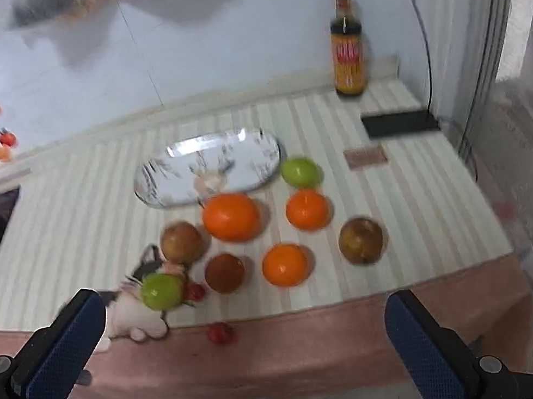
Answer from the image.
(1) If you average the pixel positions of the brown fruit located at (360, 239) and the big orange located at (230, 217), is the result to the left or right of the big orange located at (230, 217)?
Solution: right
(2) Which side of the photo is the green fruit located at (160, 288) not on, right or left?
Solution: right
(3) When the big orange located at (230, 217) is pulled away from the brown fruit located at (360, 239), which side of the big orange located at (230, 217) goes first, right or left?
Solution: left
